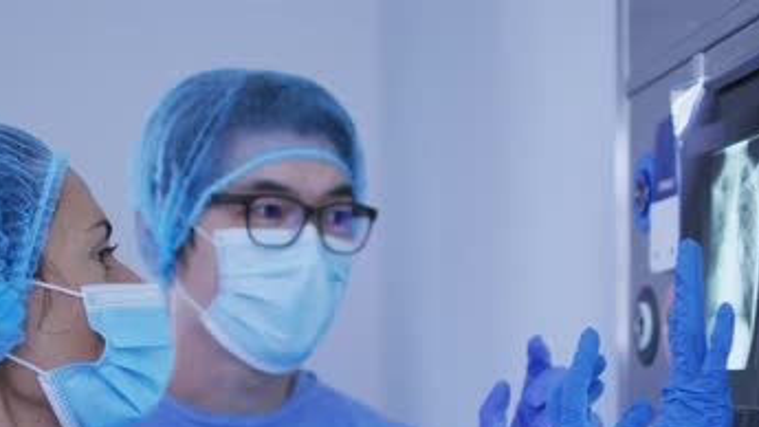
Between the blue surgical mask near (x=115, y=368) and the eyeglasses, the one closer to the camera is the blue surgical mask.
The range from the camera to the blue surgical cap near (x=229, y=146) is 5.1 ft.
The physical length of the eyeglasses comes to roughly 0.5 ft.
